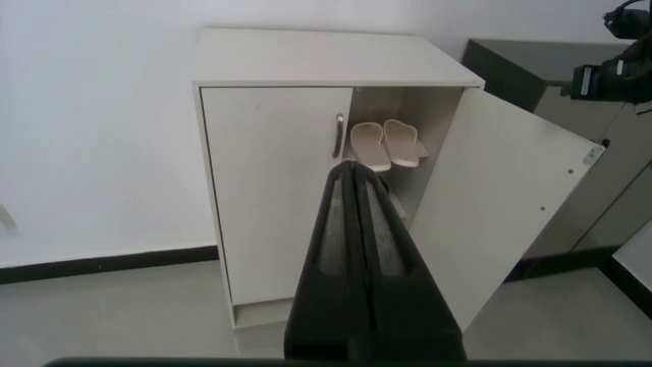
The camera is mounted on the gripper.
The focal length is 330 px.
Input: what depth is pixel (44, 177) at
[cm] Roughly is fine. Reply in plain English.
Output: It's about 76 cm away.
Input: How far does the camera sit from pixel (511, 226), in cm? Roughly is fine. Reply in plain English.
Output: Depth: 58 cm.
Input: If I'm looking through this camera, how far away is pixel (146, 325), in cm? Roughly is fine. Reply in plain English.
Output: 88 cm from the camera.
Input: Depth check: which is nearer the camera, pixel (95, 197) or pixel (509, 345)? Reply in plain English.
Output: pixel (95, 197)
